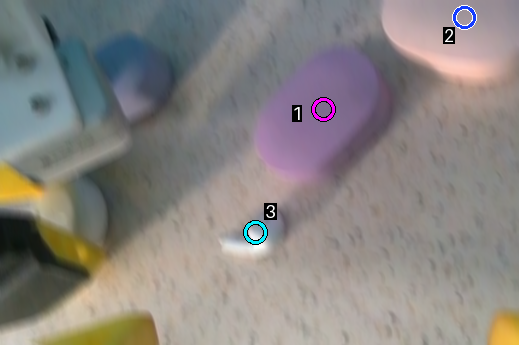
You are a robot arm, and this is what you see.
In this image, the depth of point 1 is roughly 0.19m.
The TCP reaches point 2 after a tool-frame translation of 0.05m to the right, 0.04m up and 0.11m forward.
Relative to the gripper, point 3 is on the left.
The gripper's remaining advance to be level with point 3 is 0.10m.
